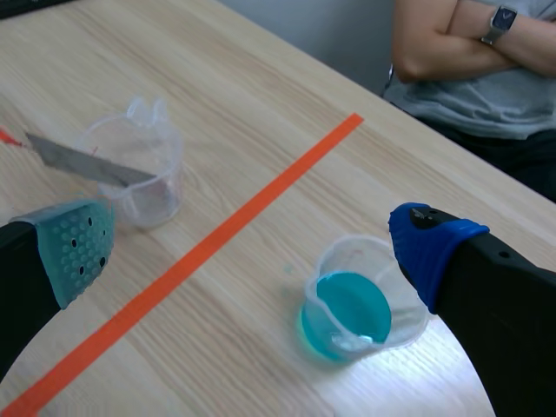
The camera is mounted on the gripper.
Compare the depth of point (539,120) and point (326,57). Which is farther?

point (326,57)

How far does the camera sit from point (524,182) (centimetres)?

71.6 cm

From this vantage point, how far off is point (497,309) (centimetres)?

7.2 cm

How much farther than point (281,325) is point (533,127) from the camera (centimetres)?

42.4 cm

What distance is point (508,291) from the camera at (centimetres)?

6.9 cm

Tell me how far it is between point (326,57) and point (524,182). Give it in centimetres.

60.4 cm

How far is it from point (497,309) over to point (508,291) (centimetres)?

0.6 cm

